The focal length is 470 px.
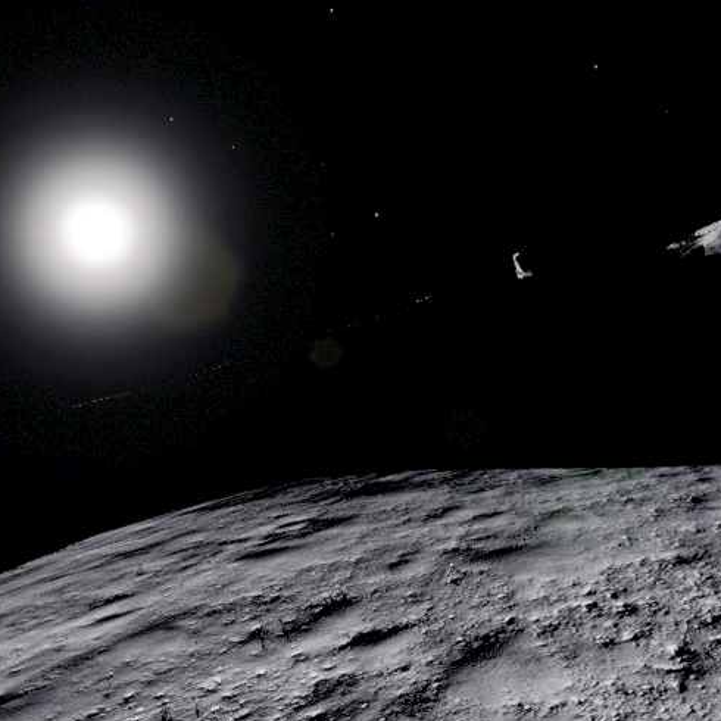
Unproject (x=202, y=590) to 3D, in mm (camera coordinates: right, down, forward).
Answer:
(-2293, 3495, 6798)

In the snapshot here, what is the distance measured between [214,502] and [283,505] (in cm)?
461

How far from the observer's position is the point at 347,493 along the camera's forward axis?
1218cm

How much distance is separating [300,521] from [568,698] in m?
7.65

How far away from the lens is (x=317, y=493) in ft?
42.5

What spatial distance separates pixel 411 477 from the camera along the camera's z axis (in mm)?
12739

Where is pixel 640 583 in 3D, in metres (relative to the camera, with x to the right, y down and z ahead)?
(2.88, 2.36, 4.51)

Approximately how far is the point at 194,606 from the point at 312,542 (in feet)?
8.15

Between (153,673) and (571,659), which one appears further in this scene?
(153,673)

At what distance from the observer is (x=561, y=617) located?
13.6 feet

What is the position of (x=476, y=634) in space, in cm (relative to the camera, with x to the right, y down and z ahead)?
(108, 262, 414)

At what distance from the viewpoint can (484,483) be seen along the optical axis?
422 inches

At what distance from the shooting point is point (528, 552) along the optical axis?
19.8 feet

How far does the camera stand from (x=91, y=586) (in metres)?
8.50

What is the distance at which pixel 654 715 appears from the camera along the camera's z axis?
2.66 meters

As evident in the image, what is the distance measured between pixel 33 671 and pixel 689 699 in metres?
6.35

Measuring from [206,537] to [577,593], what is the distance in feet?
27.0

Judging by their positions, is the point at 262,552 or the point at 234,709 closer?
the point at 234,709

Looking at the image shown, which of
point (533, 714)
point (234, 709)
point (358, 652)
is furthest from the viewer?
point (358, 652)

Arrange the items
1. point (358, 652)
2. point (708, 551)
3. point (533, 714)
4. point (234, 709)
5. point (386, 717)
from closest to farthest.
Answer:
point (533, 714), point (386, 717), point (234, 709), point (358, 652), point (708, 551)

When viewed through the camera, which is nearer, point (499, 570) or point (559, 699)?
point (559, 699)

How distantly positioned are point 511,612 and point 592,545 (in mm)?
2153

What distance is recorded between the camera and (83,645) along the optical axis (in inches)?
222
